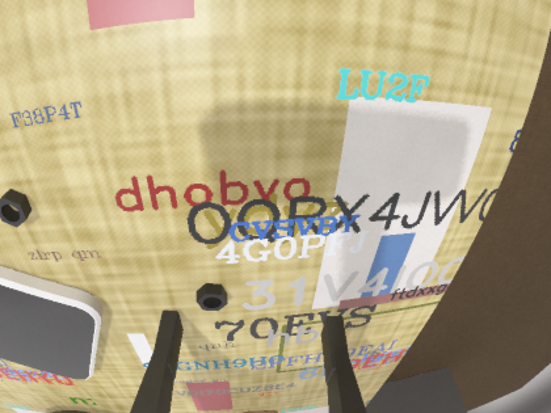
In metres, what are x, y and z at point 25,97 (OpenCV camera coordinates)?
(-0.061, -0.027, 0.067)

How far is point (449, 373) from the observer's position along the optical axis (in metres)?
2.23

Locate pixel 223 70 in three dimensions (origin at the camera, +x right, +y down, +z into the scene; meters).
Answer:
(-0.011, -0.031, 0.074)

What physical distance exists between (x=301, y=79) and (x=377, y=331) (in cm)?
12.8

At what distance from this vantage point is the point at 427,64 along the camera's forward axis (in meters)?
0.08

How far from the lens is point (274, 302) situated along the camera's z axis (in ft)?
0.42

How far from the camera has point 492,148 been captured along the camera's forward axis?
0.10m

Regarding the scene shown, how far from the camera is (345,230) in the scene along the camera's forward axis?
4.37 inches

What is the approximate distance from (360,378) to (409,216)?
133mm

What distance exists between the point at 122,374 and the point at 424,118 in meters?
0.18

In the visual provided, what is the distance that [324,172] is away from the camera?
9.6 centimetres

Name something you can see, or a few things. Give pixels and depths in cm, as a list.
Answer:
- nut (211,291): 11.4 cm

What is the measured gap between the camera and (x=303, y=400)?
205mm

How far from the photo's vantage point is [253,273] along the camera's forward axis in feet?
0.39

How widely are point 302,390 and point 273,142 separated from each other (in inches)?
6.55
